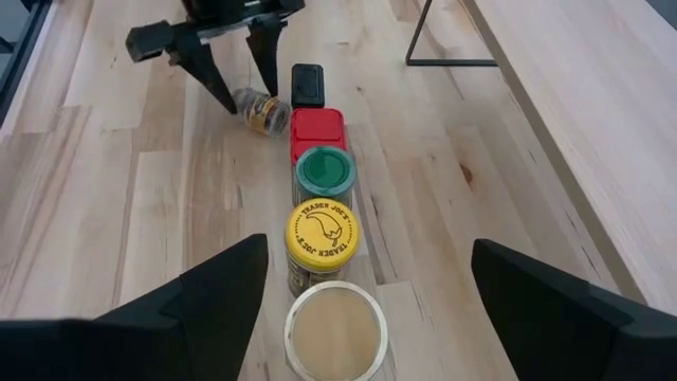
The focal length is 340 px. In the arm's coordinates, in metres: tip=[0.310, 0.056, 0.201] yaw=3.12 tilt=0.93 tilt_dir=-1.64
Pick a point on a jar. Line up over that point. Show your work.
Jar: at (325, 173)
Spot straight below the gripper: (347, 322)
Error right in the picture ~ -0.015 m
Error up in the picture ~ 0.104 m
Picture right, in the arm's axes = (cos(yaw), sin(yaw)) = (cos(3.12), sin(3.12)) = (-1.000, 0.022)
Picture up, in the arm's axes = (-sin(yaw), cos(yaw)) = (-0.022, -1.000)
Move = error right * picture right + error up * picture up = -0.015 * (-1.000, 0.022) + 0.104 * (-0.022, -1.000) = (0.013, -0.104) m
Target = tip + move = (0.310, 0.056) + (0.013, -0.104) = (0.323, -0.048) m
Length of the move = sqrt(0.013**2 + (-0.104)**2) = 0.105 m
Lined up before the move (within 0.02 m)? 0.105 >= 0.02, so no
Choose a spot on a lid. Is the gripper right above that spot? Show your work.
Lid: at (323, 229)
Spot straight below the gripper: (347, 322)
Error right in the picture ~ -0.016 m
Error up in the picture ~ 0.057 m
Picture right, in the arm's axes = (cos(yaw), sin(yaw)) = (cos(3.12), sin(3.12)) = (-1.000, 0.022)
Picture up, in the arm's axes = (-sin(yaw), cos(yaw)) = (-0.022, -1.000)
Move = error right * picture right + error up * picture up = -0.016 * (-1.000, 0.022) + 0.057 * (-0.022, -1.000) = (0.015, -0.057) m
Target = tip + move = (0.310, 0.056) + (0.015, -0.057) = (0.325, -0.001) m
Length of the move = sqrt(0.015**2 + (-0.057)**2) = 0.059 m
Lined up (within 0.02 m)? 0.059 >= 0.02, so no
